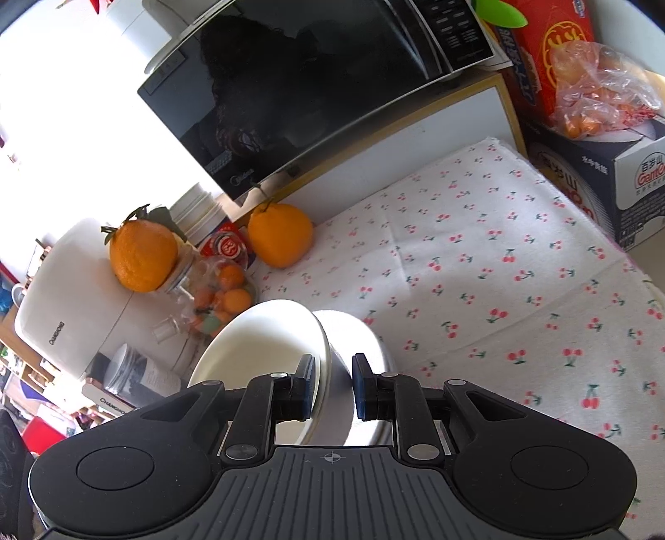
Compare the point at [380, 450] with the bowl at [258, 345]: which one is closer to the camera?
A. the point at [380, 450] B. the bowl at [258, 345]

A.

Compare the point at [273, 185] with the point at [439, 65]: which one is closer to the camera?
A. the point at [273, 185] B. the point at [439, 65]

B.

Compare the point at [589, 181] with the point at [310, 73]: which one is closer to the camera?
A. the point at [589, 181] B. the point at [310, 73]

B.

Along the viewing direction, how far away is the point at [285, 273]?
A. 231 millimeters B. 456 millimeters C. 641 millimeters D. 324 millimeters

B.

